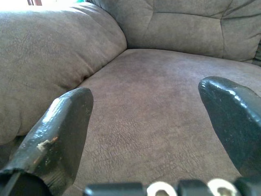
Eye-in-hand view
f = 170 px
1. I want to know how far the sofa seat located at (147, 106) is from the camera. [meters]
0.284 meters
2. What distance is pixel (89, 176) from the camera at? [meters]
0.225 meters
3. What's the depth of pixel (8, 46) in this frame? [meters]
0.254 meters
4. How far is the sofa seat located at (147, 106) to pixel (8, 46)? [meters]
0.240 meters
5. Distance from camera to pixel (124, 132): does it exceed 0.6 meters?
No
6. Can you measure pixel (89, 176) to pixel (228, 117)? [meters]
0.208 meters
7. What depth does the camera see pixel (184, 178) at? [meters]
0.208 meters
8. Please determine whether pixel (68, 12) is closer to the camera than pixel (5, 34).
No
